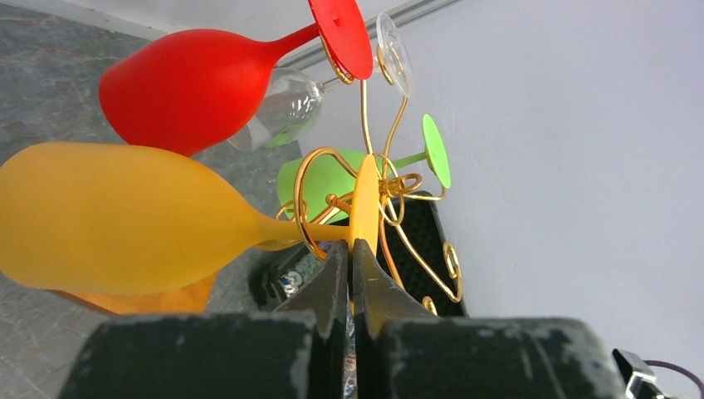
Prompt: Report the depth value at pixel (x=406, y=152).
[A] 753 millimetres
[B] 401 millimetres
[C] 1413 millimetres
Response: A

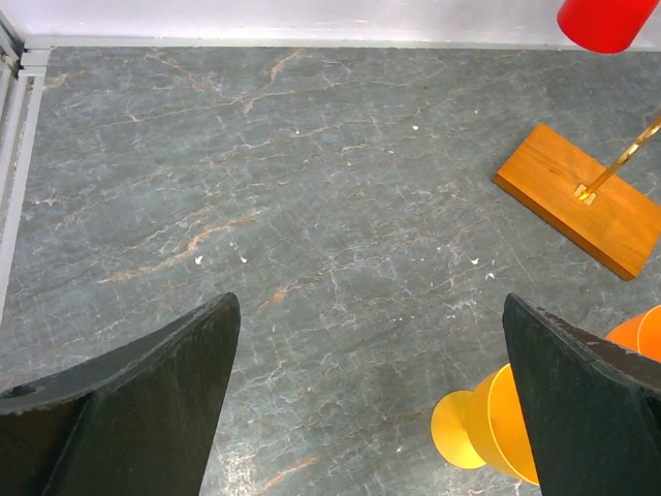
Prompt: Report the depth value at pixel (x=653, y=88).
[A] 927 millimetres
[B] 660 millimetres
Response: B

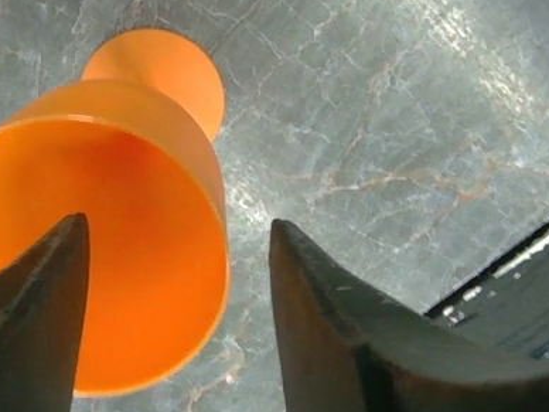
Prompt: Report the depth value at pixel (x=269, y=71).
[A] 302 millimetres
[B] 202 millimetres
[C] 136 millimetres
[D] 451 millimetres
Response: A

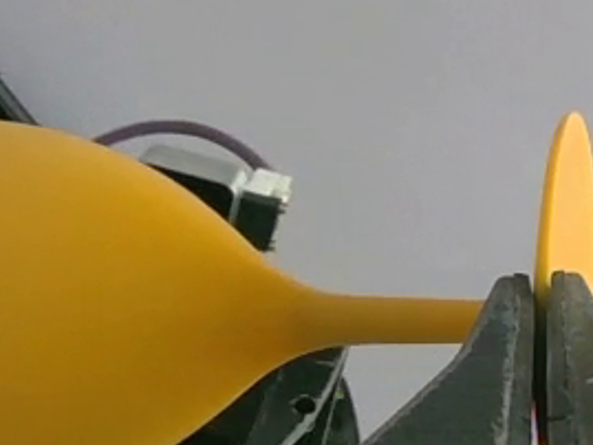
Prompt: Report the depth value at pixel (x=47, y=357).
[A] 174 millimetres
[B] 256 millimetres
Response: A

